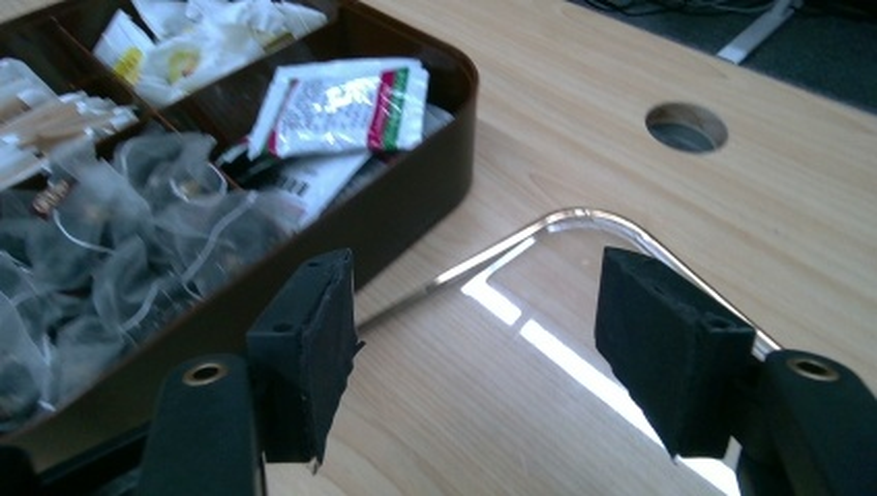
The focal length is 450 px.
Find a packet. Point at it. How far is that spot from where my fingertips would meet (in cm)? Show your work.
Where the fingertips would meet: pixel (473, 274), depth ~ 11.2 cm
Packet: pixel (342, 106), depth ~ 21.6 cm
Forward = object depth - fingertip depth = 21.6 - 11.2 = 10.4 cm
Right of the fingertips ~ -5.5 cm
Down from the fingertips ~ -7.5 cm
Straight-line distance = sqrt(forward**2 + right**2 + down**2) = sqrt(10.4**2 + (-5.5)**2 + (-7.5)**2) = 14.0 cm
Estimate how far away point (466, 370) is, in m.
0.198
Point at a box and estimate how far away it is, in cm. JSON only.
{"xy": [385, 218], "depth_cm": 20.3}
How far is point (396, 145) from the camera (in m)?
0.201
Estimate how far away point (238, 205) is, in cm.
18.2
